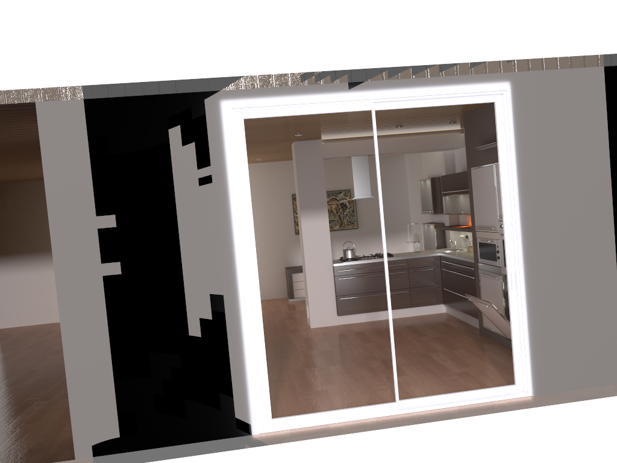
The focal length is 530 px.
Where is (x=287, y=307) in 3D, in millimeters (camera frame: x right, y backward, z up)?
(-371, -9529, -1359)

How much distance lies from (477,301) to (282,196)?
18.4 feet

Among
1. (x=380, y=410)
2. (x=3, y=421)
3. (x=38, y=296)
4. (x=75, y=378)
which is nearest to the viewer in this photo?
(x=75, y=378)

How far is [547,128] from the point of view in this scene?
4429mm

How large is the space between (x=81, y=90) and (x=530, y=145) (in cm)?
357

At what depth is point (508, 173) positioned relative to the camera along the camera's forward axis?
4.45m

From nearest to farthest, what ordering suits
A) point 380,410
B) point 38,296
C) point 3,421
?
point 380,410
point 3,421
point 38,296

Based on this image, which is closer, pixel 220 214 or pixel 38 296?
pixel 220 214

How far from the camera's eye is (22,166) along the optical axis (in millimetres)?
7643

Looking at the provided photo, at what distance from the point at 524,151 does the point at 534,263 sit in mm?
934

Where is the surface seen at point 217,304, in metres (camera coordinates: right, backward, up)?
(-0.70, -4.15, -0.56)

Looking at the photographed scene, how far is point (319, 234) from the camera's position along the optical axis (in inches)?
304

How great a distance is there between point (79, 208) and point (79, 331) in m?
0.93

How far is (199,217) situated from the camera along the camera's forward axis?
13.5ft

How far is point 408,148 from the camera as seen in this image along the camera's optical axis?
7.83m

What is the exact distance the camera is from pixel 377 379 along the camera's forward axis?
5268 millimetres

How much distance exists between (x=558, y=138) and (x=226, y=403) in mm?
3461

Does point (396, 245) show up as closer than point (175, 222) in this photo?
No

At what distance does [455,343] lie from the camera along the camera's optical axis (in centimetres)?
629

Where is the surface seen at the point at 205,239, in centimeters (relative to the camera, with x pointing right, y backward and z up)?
(-79, -412, -6)

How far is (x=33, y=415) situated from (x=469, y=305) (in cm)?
515

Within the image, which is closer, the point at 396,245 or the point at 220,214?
the point at 220,214

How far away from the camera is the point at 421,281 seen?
7848mm
